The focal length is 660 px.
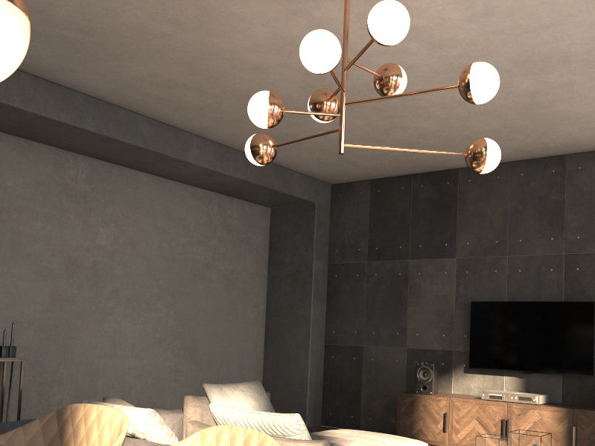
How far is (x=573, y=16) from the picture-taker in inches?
158

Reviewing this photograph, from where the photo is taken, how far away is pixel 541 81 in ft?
16.3

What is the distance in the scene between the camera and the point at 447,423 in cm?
640

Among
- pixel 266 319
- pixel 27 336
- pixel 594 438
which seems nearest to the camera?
pixel 594 438

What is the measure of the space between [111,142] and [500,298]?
13.6 feet

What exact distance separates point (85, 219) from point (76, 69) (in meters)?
1.72

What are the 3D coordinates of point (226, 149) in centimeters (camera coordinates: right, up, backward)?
(-74, 76, -703)

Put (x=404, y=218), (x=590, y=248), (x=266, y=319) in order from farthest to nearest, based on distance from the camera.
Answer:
(x=266, y=319) > (x=404, y=218) > (x=590, y=248)

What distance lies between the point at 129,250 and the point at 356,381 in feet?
10.0

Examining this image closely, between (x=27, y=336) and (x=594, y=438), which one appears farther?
(x=27, y=336)

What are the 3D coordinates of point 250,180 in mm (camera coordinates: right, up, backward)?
(-509, 454, -7288)

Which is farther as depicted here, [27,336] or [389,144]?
[389,144]

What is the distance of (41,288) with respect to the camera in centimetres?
605

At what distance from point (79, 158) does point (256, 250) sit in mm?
2635

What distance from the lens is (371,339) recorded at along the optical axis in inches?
304

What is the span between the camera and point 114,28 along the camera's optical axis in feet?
14.8

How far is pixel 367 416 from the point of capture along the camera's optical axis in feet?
24.9

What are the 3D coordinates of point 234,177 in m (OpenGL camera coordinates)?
(-0.67, 0.47, -7.12)

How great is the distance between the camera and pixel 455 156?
275 inches

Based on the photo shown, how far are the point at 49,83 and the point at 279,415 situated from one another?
3.91m

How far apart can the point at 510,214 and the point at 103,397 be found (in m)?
4.74

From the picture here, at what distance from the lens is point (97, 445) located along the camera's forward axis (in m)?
2.10

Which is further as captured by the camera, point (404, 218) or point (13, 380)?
point (404, 218)
